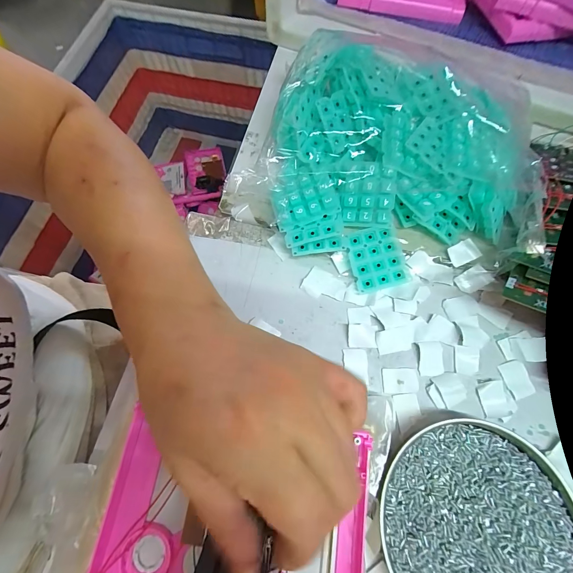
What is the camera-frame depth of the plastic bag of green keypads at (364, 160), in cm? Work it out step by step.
Edge pixels: (225, 186), (544, 186)
Actual span parallel to the image plane ~ 30.4 cm
Span in pixels = 544 - 225 = 319 px
Focal length ~ 310 px
Distance = focal length * actual span / span in pixels = 310 * 30.4 / 319 = 29.5 cm
